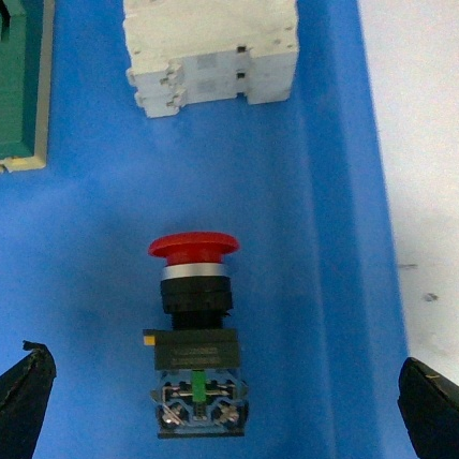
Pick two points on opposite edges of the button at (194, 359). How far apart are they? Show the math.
Physical size ≈ 7.4 cm
Edges: (187, 233), (199, 435)
Size in the image = sqrt((199 - 187)^2 + (435 - 233)^2) = 202 px
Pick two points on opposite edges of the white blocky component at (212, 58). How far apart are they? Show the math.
Physical size ≈ 7.2 cm
Edges: (130, 58), (297, 58)
Size in the image = 297 - 130 = 167 px
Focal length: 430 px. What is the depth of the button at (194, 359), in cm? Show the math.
Depth = focal length * physical size / size in the image = 430 * 7.4 / 202 = 15.8 cm
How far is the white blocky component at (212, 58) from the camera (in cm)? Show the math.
Depth = focal length * physical size / size in the image = 430 * 7.2 / 167 = 18.5 cm
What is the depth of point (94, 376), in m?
0.189
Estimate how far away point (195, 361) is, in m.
0.155
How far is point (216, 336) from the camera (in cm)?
15.6
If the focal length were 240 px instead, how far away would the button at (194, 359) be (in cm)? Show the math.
Depth = focal length * physical size / size in the image = 240 * 7.4 / 202 = 8.8 cm
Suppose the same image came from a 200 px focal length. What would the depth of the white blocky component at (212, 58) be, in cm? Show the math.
Depth = focal length * physical size / size in the image = 200 * 7.2 / 167 = 8.6 cm
